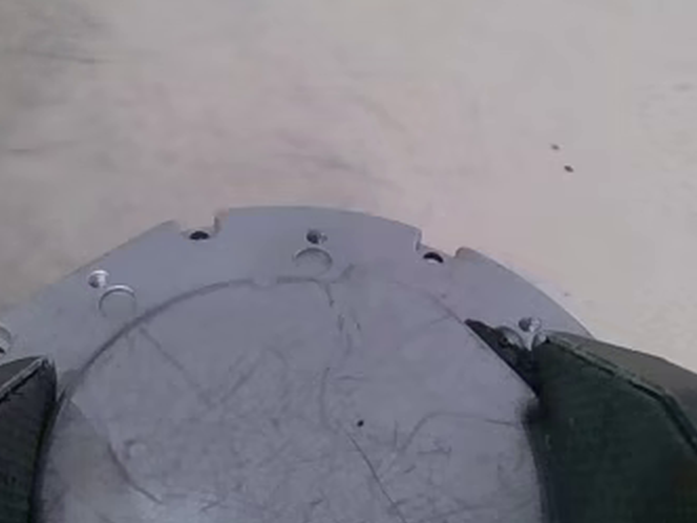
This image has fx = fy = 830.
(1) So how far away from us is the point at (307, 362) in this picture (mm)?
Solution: Around 100mm.
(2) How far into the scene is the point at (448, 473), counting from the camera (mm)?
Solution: Around 94mm.
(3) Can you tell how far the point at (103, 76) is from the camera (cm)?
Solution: I'd estimate 17.0cm.
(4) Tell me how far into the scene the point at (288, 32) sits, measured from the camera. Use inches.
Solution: About 7.5in.
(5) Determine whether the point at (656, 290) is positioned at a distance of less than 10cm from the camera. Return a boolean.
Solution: False
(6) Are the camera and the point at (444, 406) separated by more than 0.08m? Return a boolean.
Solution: True
